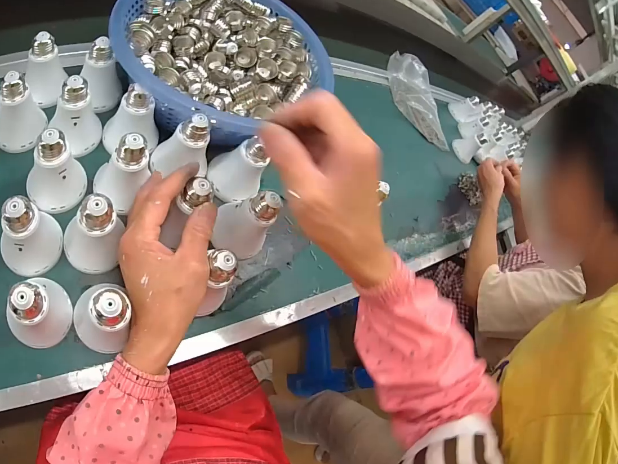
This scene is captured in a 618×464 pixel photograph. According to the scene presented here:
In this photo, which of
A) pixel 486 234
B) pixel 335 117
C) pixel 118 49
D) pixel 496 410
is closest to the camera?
pixel 335 117

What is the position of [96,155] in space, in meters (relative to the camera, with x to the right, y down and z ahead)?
(-0.226, -0.089, 0.319)

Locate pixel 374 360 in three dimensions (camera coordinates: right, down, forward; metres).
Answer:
(0.064, 0.116, 0.302)

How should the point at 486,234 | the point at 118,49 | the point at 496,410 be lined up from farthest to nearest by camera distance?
the point at 486,234
the point at 496,410
the point at 118,49

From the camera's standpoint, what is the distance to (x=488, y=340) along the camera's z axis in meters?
0.58

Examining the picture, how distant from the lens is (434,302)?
0.28 m

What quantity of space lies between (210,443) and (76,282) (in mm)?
247

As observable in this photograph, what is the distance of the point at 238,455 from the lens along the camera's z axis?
14.23 inches

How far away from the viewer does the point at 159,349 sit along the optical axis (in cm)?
23.1

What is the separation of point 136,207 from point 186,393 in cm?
27.7

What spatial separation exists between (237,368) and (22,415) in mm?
722

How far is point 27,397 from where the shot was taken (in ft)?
0.66

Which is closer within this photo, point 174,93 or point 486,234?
point 174,93

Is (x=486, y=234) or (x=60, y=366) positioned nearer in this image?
(x=60, y=366)

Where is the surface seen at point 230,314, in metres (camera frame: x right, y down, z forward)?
(-0.081, 0.086, 0.345)

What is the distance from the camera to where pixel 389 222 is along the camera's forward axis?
539mm

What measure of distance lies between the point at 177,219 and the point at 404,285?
20.6 centimetres

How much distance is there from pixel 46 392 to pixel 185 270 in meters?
0.18

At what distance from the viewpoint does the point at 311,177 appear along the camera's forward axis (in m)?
0.23

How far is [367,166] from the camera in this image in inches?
8.97

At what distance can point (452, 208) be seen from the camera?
2.274ft

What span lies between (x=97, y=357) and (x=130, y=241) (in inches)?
4.83
